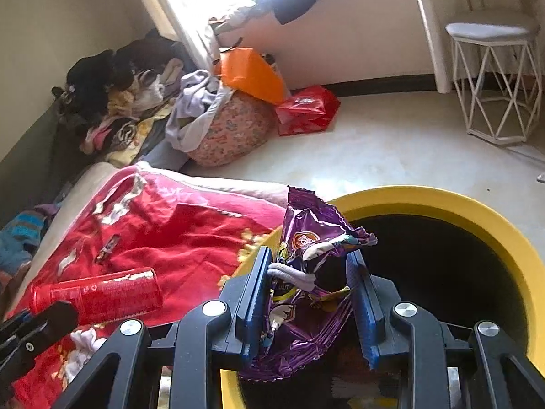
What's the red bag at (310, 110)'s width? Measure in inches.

14.0 inches.

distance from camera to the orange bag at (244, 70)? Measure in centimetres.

139.6 centimetres.

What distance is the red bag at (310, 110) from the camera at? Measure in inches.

56.6 inches.

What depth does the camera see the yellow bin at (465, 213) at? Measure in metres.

0.208 metres.

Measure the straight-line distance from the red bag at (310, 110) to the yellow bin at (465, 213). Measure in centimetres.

130.7 centimetres.

